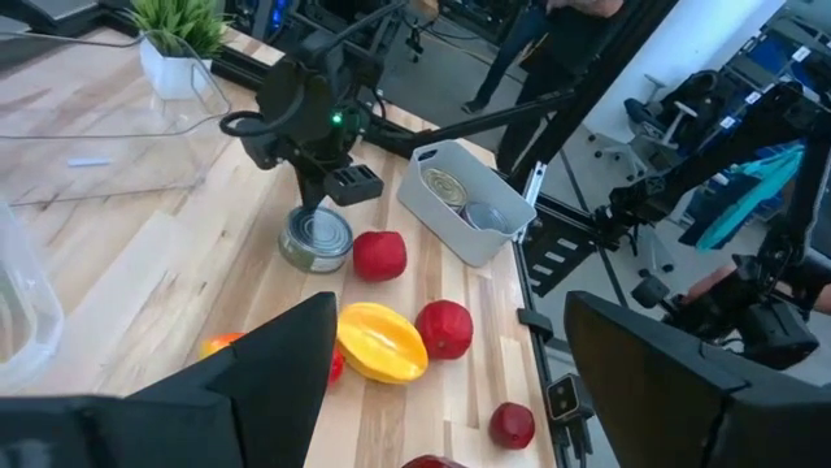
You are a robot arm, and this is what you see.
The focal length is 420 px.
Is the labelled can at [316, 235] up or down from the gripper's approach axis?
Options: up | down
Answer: down
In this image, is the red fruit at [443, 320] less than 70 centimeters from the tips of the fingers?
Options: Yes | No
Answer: Yes
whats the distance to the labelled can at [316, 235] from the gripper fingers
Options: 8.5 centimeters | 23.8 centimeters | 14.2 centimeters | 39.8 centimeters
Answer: 39.8 centimeters
